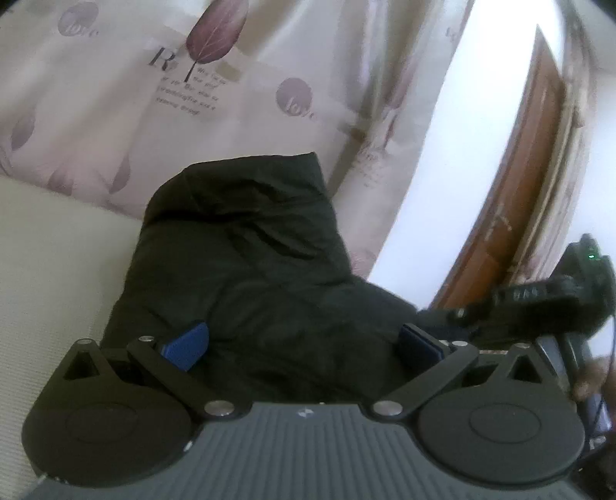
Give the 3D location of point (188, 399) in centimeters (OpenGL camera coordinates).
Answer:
(-2.9, -3.5, -6.2)

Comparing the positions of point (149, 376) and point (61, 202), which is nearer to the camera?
point (149, 376)

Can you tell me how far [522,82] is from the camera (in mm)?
690

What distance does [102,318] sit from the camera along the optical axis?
0.249 meters

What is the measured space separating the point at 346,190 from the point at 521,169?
0.850 meters

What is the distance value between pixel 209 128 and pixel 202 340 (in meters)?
0.441

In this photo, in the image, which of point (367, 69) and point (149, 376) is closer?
point (149, 376)

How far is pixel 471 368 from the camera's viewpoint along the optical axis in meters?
0.079

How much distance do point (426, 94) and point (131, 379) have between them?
0.754m

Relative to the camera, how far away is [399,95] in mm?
504

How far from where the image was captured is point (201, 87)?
15.06 inches

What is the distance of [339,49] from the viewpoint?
18.10 inches

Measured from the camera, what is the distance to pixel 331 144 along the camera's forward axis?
566 millimetres

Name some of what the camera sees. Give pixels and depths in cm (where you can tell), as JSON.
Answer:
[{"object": "black padded jacket", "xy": [246, 277]}, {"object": "bright white wall", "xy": [461, 135], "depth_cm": 70.9}, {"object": "cream bed", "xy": [46, 239]}, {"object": "pale curtain", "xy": [193, 96], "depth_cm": 38.6}]

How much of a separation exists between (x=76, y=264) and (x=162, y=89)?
0.290m

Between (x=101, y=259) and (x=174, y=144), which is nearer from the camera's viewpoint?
(x=101, y=259)

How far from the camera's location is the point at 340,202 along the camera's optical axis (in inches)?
23.43

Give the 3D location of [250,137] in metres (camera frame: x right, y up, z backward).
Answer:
(-0.103, 0.226, -0.500)
